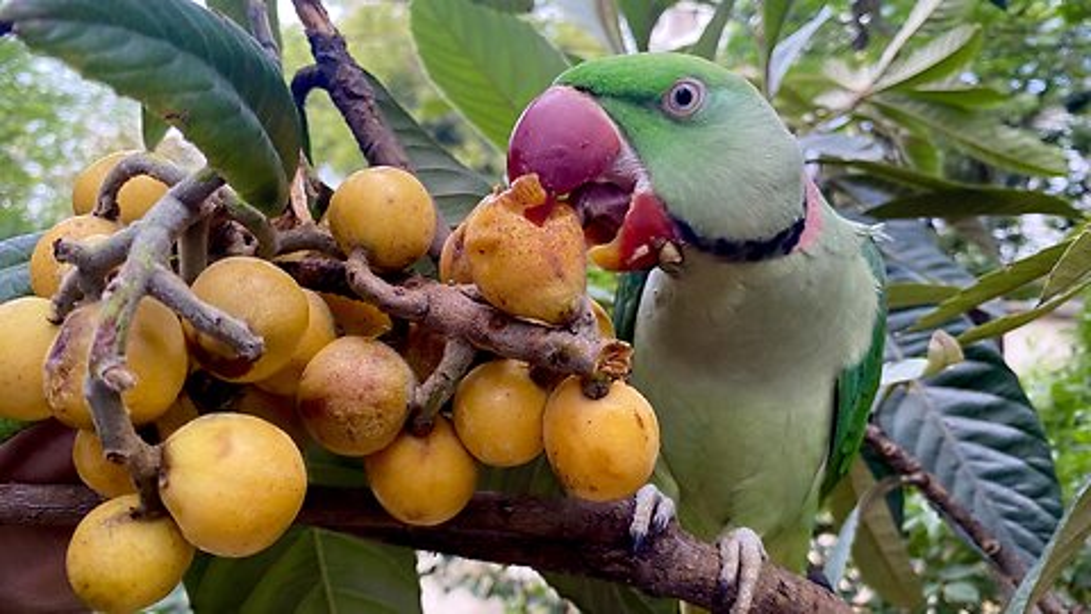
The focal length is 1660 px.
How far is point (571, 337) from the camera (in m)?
0.495
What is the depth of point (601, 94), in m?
0.614
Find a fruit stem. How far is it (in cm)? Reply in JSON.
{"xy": [121, 319], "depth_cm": 43.1}
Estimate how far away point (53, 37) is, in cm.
42.5
